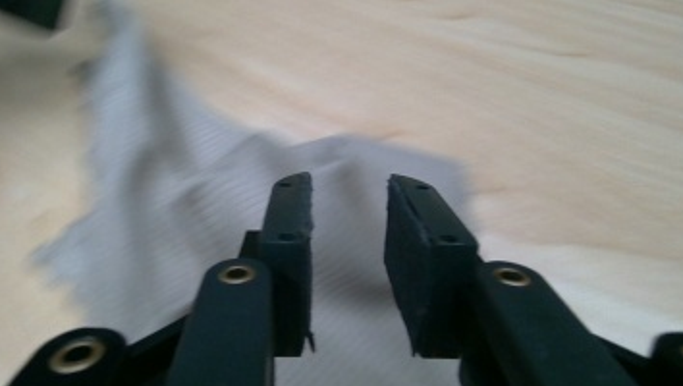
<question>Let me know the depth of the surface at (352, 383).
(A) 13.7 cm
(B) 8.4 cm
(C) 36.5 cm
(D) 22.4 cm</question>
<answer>(A)</answer>
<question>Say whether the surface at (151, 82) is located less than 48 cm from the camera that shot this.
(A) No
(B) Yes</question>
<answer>(B)</answer>
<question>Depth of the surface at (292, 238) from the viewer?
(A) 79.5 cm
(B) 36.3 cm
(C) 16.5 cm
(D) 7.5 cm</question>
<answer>(D)</answer>
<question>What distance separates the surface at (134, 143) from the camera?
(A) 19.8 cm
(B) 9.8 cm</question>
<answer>(A)</answer>
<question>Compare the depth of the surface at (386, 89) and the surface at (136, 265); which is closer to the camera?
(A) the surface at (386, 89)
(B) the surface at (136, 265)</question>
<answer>(B)</answer>
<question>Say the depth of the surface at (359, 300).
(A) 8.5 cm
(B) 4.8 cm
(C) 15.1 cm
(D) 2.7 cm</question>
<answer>(C)</answer>
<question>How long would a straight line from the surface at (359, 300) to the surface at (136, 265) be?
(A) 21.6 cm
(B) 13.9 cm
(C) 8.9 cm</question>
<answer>(C)</answer>
